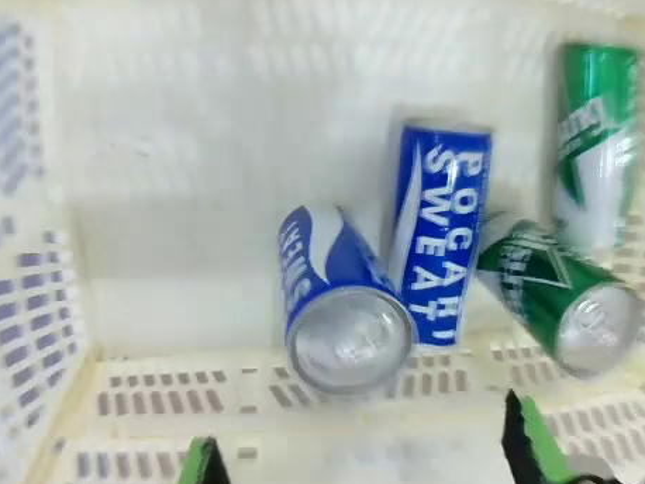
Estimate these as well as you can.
<question>Is point column 593, row 0 at less than 10 cm from the camera? Return a boolean.</question>
<answer>False</answer>
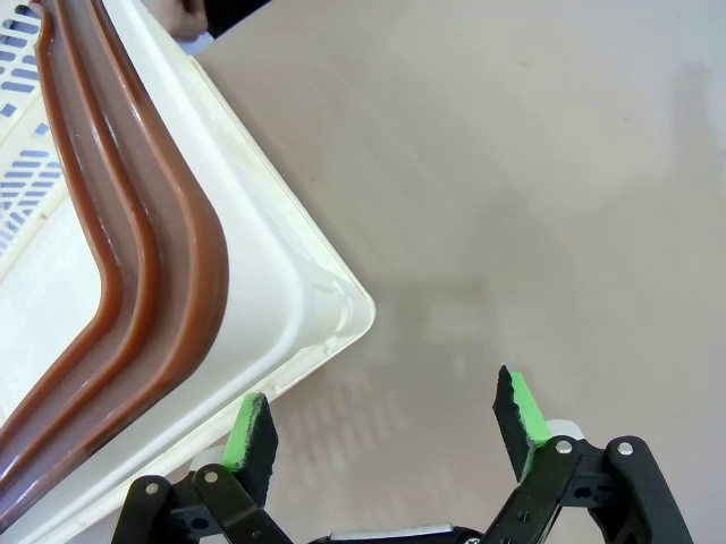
<question>Is point column 437, row 282 at less than 20 cm from the camera? Return a boolean.</question>
<answer>False</answer>
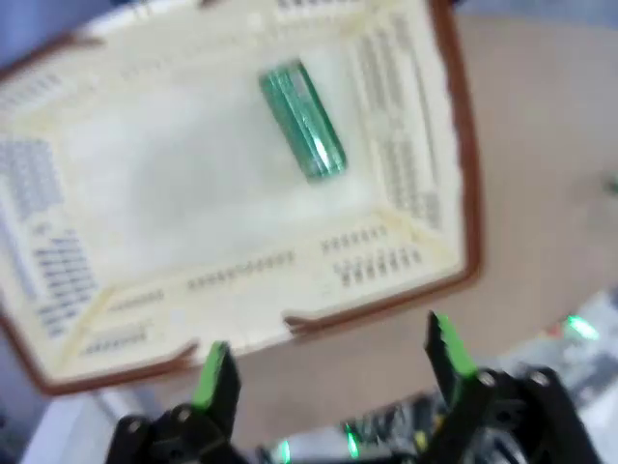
<question>Is point column 28, row 356 at less than 36 cm from the camera? Return a boolean.</question>
<answer>True</answer>
